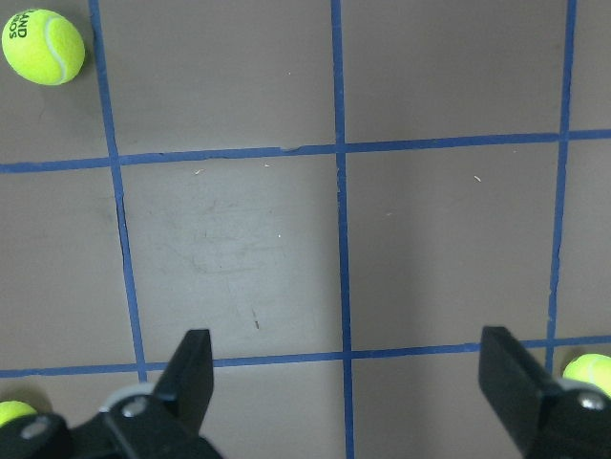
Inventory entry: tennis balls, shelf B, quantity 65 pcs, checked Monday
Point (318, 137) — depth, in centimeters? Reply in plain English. Judging by eye, point (318, 137) is 47.1 centimeters from the camera.
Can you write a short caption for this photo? Tennis balls rest near the edges of a grey surface marked with a blue grid, seen from above a gripper.
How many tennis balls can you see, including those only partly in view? You can see three tennis balls.
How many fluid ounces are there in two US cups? There are 16 US fluid ounces in two US cups.
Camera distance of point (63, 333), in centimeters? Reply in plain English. Relative to the camera, point (63, 333) sits at a depth of 51.0 centimeters.
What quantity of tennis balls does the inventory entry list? The entry lists 65 pcs of tennis balls.
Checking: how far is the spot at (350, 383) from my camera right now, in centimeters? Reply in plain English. The camera sees the spot at (350, 383) at a depth of 53.2 centimeters.
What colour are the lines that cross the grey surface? The lines are blue.
